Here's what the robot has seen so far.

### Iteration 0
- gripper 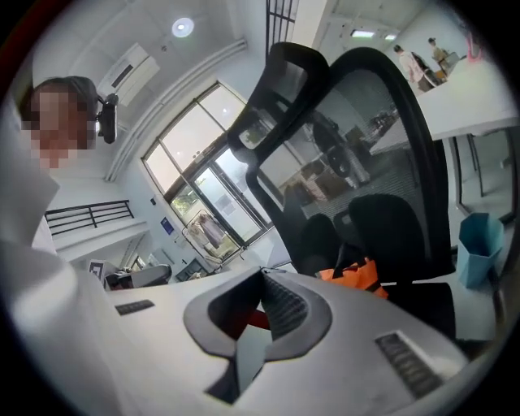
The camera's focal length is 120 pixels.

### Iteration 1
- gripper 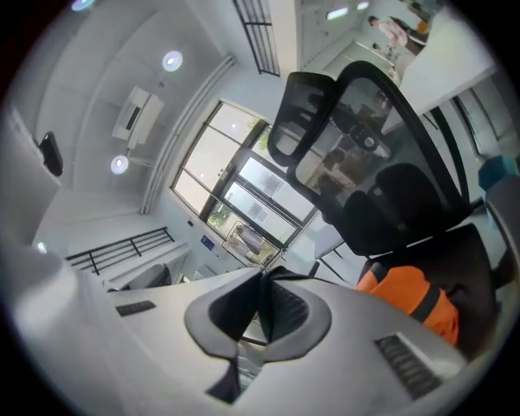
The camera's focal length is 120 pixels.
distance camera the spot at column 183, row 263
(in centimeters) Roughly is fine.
385 cm
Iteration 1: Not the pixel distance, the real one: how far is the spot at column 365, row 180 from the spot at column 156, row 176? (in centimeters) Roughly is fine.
504 cm
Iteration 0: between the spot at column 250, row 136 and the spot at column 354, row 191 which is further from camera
the spot at column 250, row 136
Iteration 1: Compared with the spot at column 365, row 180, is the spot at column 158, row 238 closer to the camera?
nope
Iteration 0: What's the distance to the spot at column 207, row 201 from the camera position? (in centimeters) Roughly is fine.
316 cm
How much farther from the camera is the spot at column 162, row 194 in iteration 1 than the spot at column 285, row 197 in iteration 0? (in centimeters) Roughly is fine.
344 cm
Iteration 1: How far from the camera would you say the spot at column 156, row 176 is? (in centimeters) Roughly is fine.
337 cm
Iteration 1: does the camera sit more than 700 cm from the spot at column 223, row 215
nope
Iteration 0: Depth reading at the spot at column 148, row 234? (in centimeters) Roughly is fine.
298 cm
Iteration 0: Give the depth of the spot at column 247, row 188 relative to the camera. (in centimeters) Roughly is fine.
313 cm
